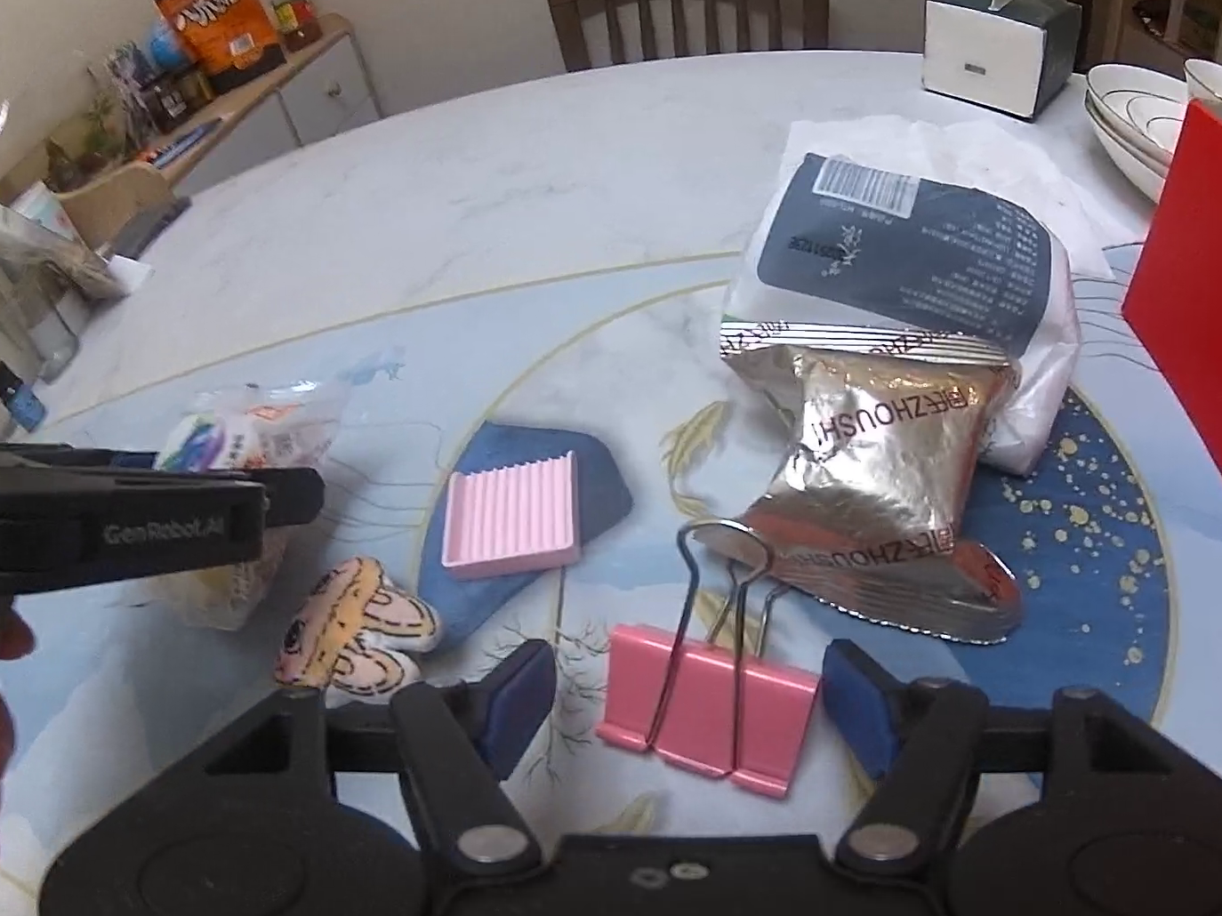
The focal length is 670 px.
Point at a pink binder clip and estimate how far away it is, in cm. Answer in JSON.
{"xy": [717, 711], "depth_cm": 15.0}
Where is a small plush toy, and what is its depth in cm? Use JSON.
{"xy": [351, 638], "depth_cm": 15.9}
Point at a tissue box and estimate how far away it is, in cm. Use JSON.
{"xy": [1014, 57], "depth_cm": 32.5}
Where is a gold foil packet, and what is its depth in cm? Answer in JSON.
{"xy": [885, 410], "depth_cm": 16.3}
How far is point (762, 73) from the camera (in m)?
0.420
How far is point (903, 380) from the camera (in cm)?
16.7
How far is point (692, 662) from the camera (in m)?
0.147
